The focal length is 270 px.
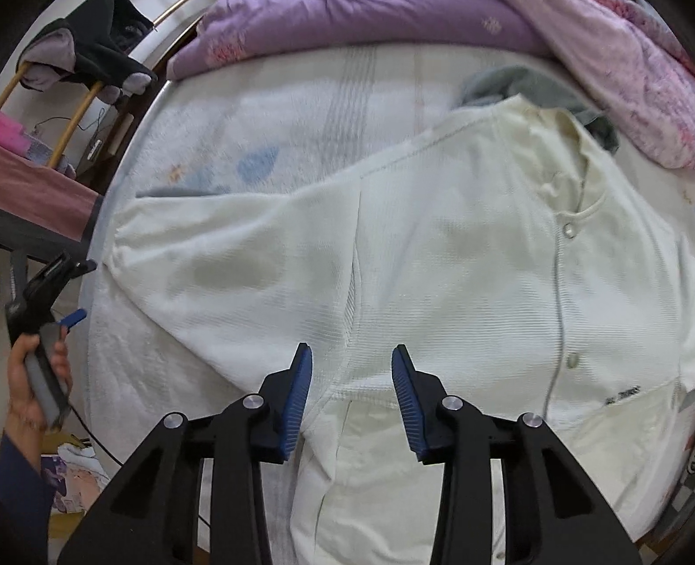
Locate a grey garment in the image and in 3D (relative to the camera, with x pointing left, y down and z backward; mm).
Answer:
(526, 88), at (-246, -269, -241)

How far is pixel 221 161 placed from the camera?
1.160 ft

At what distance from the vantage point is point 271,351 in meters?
0.277

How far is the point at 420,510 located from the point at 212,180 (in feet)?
1.681

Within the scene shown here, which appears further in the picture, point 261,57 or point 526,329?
point 261,57

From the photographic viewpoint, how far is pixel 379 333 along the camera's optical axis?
0.860ft

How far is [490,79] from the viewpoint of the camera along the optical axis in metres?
0.257

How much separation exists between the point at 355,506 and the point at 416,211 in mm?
342

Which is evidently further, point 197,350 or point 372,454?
point 197,350

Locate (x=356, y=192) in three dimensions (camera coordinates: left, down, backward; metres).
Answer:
(-0.010, -0.102, -0.295)

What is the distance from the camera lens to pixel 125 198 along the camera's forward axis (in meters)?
0.398

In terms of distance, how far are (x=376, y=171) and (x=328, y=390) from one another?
0.807ft

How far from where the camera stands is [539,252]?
231 mm

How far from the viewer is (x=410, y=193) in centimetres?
28.1

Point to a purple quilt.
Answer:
(372, 22)

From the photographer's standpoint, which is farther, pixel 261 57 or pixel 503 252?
pixel 261 57

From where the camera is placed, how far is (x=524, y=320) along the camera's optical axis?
0.753 feet

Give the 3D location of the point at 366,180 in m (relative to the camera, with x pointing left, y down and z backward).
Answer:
(-0.022, -0.116, -0.296)

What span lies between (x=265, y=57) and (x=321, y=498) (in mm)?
735

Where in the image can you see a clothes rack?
[76, 123]

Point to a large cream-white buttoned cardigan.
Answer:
(460, 270)
